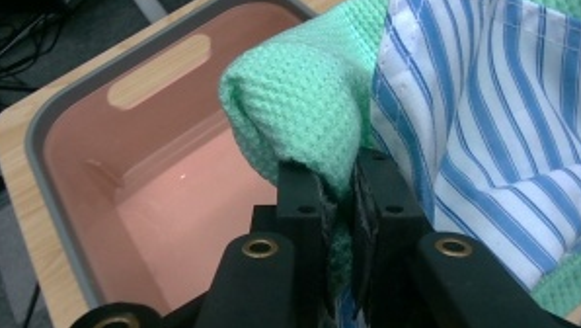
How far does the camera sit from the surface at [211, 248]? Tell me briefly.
Around 0.292 meters.
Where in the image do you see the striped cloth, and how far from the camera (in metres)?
[533, 139], 0.107 meters
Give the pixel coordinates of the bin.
[75, 164]
